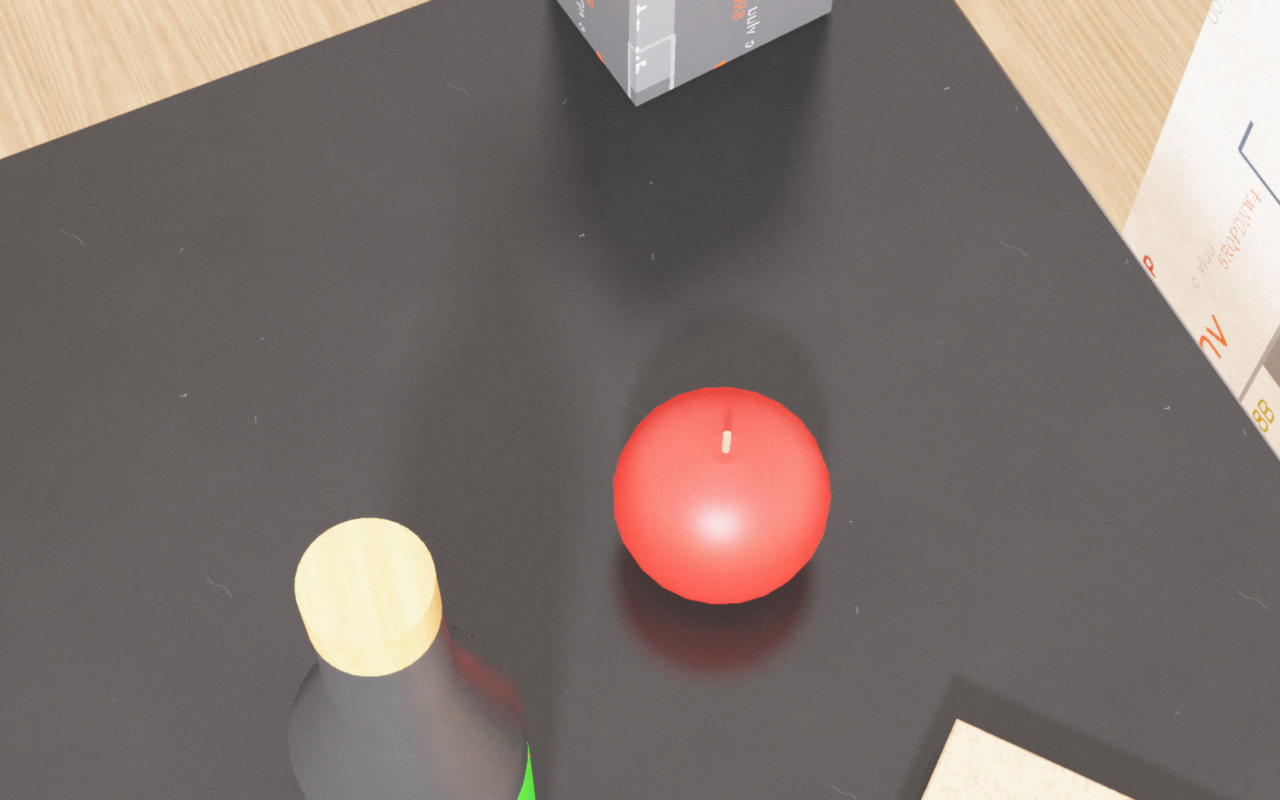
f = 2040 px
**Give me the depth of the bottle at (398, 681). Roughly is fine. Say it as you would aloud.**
Forty-five centimetres.

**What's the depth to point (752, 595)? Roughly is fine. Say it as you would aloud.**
Sixty-five centimetres.

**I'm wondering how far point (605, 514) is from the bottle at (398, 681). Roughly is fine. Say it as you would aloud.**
Twenty-five centimetres.

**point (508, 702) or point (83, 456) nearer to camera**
Point (508, 702).

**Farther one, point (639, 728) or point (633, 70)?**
Point (633, 70).

